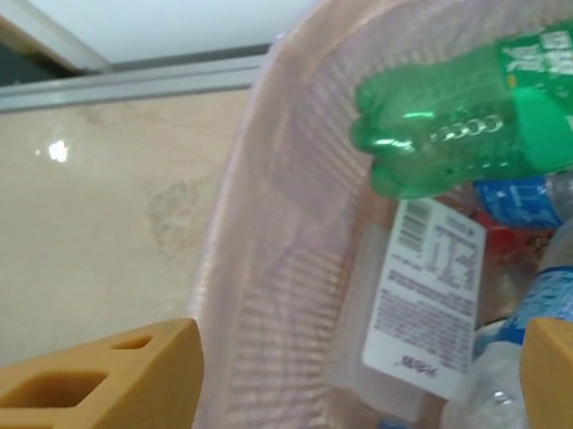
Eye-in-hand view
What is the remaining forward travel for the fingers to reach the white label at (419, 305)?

Approximately 10.8 cm

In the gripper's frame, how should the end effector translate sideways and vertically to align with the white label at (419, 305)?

2.6 cm to the right; 9.1 cm down

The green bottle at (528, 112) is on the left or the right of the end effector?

Right

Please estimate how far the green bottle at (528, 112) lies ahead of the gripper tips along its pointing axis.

Approximately 11.2 cm

